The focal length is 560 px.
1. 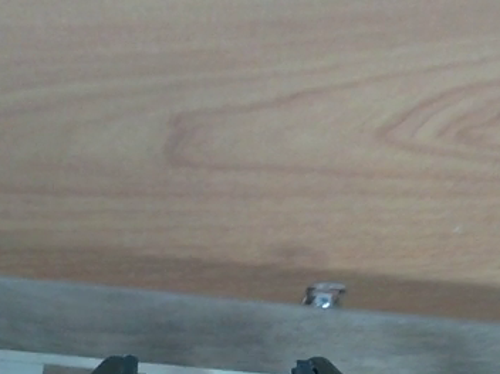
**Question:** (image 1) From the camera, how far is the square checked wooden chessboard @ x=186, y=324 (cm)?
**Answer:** 17.3 centimeters

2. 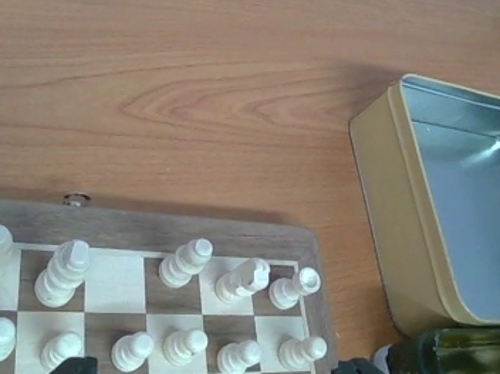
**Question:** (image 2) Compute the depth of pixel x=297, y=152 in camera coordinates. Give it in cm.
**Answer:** 40.5 centimeters

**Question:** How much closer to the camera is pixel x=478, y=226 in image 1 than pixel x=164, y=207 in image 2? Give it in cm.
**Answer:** 10.0 centimeters

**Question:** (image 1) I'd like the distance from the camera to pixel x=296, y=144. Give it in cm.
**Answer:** 23.3 centimeters

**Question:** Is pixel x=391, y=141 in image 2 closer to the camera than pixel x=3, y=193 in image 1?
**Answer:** no

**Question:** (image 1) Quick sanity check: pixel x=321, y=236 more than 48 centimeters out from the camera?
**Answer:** no

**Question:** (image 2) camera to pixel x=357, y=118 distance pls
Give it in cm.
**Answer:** 43.5 centimeters

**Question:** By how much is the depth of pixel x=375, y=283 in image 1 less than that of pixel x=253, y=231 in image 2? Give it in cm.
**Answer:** 11.0 centimeters

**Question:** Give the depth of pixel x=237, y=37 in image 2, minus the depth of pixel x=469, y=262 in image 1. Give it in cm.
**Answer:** 20.1 centimeters

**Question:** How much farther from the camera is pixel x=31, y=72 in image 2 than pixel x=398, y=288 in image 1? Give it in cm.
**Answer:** 11.1 centimeters

